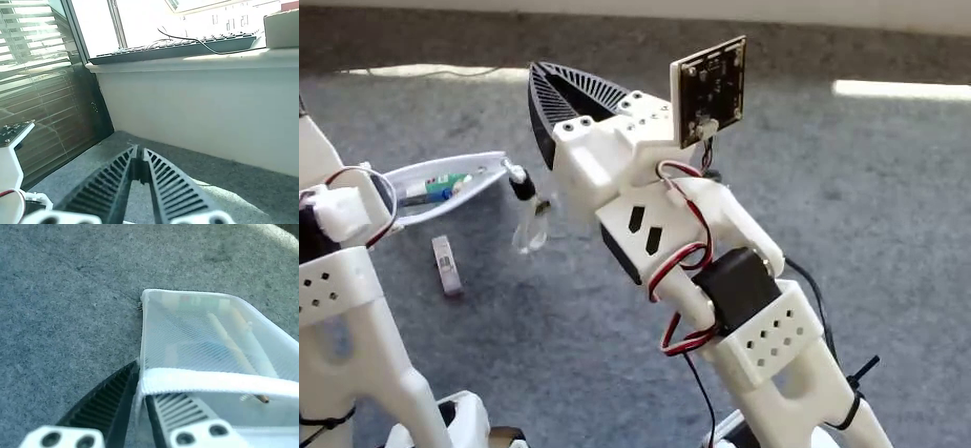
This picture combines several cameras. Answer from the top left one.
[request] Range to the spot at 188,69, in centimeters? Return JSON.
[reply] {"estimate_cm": 44.2}
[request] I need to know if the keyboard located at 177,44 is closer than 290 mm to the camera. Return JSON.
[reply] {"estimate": false}
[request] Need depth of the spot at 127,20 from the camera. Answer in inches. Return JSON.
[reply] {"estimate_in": 36.1}
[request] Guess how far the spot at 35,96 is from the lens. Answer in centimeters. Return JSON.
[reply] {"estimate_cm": 68.6}
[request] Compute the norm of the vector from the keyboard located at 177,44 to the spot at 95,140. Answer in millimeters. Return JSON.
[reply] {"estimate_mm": 558}
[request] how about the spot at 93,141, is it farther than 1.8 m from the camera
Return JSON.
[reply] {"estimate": false}
